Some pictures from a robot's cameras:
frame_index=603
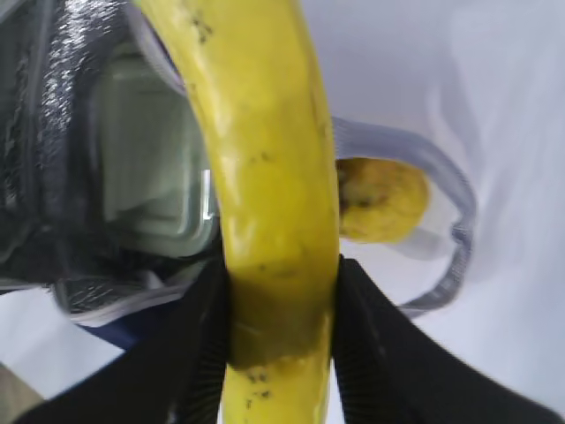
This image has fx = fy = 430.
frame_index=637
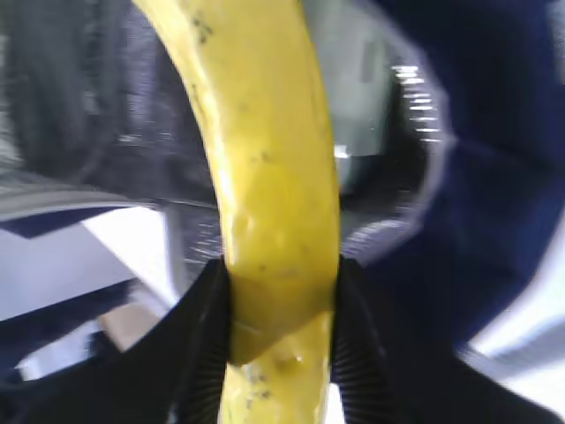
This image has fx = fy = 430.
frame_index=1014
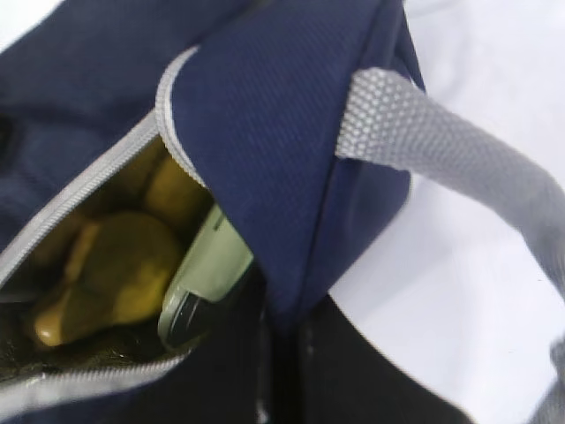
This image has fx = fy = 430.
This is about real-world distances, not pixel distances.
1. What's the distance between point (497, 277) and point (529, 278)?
~1.1 inches
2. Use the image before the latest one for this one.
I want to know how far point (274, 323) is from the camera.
~3.8 inches
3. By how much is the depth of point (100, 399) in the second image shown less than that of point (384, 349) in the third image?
11.7 inches
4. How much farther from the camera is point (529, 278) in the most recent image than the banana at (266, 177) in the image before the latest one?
11.1 inches
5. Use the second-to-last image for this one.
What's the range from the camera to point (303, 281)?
~3.7 inches
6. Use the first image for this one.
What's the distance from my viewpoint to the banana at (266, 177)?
~3.6 inches
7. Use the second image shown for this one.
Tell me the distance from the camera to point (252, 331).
~3.9 inches
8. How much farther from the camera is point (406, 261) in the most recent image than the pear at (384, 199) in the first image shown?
5.2 inches
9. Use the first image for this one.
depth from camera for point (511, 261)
~10.7 inches
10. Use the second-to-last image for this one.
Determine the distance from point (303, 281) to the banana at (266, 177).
~1.0 inches
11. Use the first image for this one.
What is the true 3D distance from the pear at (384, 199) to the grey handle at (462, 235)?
~3.3 inches
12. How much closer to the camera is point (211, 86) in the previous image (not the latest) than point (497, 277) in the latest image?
11.2 inches
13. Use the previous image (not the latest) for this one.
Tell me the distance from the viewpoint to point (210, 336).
~3.3 inches
